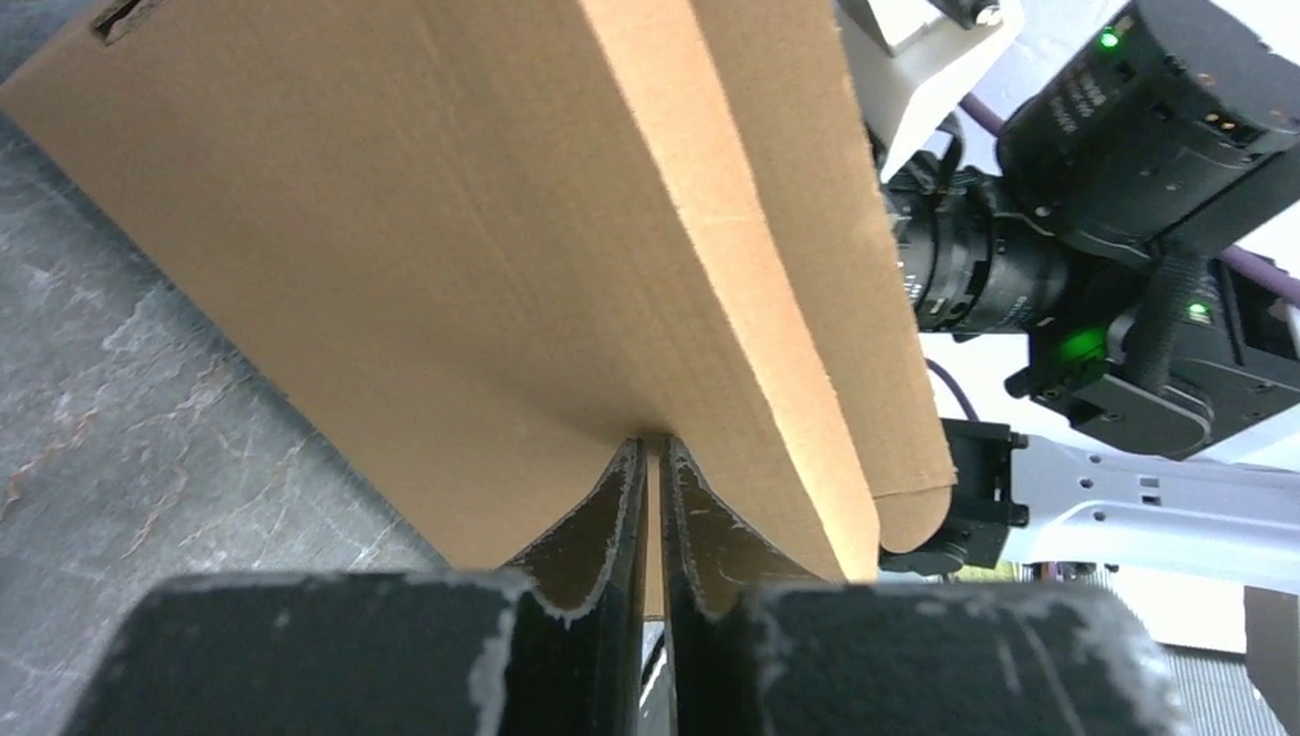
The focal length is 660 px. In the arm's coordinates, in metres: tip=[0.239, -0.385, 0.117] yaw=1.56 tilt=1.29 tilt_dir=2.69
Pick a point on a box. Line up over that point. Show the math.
Box: at (512, 213)
Going straight down, the gripper lands at: (565, 455)
Gap right in the image ~ -0.047 m
Gap up in the image ~ 0.039 m
Image right, in the arm's axes = (cos(yaw), sin(yaw)) = (cos(1.56), sin(1.56)) = (0.011, 1.000)
Image up, in the arm's axes = (-sin(yaw), cos(yaw)) = (-1.000, 0.011)
Move = gap right * image right + gap up * image up = -0.047 * (0.011, 1.000) + 0.039 * (-1.000, 0.011) = (-0.040, -0.047) m
Goal = tip + move = (0.239, -0.385) + (-0.040, -0.047) = (0.199, -0.432) m
Length of the move = sqrt((-0.040)**2 + (-0.047)**2) = 0.062 m
Lined up already (within 0.02 m)? 0.062 >= 0.02, so no
